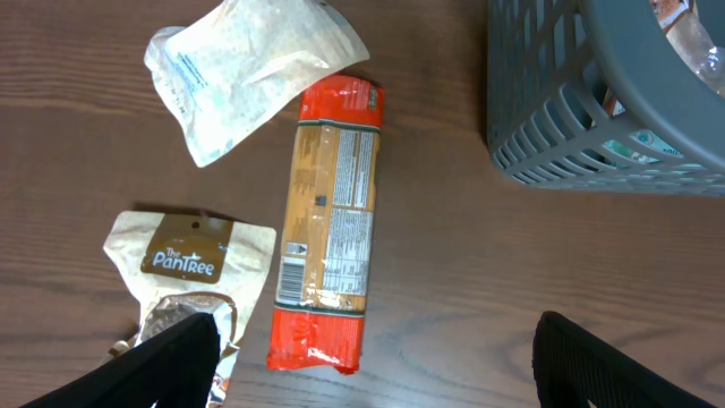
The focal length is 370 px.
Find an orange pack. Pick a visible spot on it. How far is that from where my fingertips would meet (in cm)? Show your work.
Where the fingertips would meet: pixel (361, 334), depth ~ 9.5 cm
Orange pack: pixel (318, 323), depth ~ 34.2 cm
Ahead = object depth - fingertip depth = 34.2 - 9.5 = 24.7 cm
Right of the fingertips ~ -4.2 cm
Down from the fingertips ~ 7.7 cm
Total distance = sqrt(ahead**2 + right**2 + down**2) = sqrt(24.7**2 + (-4.2)**2 + 7.7**2) = 26.2 cm
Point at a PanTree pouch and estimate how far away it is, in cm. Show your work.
Location: (193, 260)
Opposite edges: (123, 277), (247, 320)
Size in the image = sqrt((247 - 123)**2 + (320 - 277)**2) = 131 px
Real size ~ 11.9 cm
Distance = focal length * real size / size in the image = 370 * 11.9 / 131 = 33.6 cm
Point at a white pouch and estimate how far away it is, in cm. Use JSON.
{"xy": [235, 64], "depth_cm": 36.3}
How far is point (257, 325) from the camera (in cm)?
37.3
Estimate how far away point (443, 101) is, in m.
0.394
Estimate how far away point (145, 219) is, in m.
0.361
